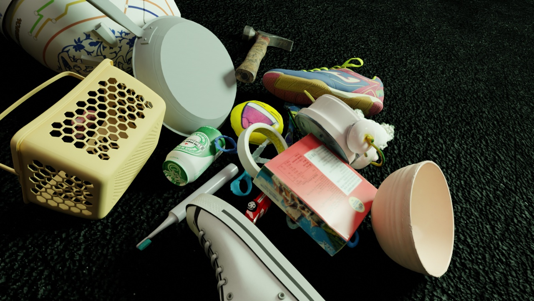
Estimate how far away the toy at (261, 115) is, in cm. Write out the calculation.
Edges: (230, 122), (283, 122)
Physical size ≈ 9.1 cm
Size in pixels = 283 - 230 = 53 px
Focal length ≈ 380 px
Depth = focal length · physical size / size in pixels = 380 · 9.1 / 53 = 65.2 cm
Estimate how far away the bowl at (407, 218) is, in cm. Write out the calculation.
Edges: (427, 160), (426, 275)
Physical size ≈ 15.6 cm
Size in pixels = √((427 - 426)² + (275 - 160)²) = 115 px
Depth = focal length · physical size / size in pixels = 380 · 15.6 / 115 = 51.5 cm
